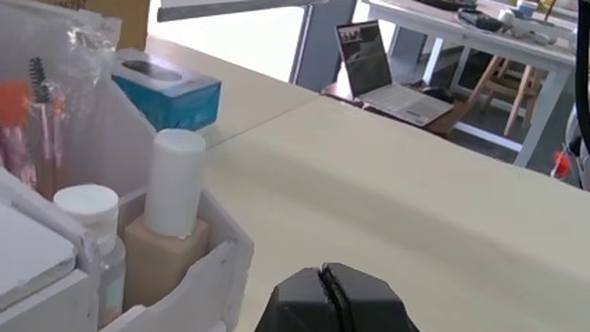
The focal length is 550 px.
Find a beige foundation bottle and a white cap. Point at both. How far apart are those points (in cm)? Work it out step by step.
Beige foundation bottle: pixel (167, 241), depth ≈ 25.5 cm
White cap: pixel (179, 150), depth ≈ 23.8 cm
Difference in the image plane ≈ 4.1 cm
Depth difference = 25.5 - 23.8 = 1.7 cm
Total distance = sqrt(difference in the image plane^2 + depth difference^2) = sqrt(4.1^2 + 1.7^2) = 4.4 cm
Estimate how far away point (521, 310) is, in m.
0.39
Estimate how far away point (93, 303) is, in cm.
17.9
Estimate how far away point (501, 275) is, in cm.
42.8
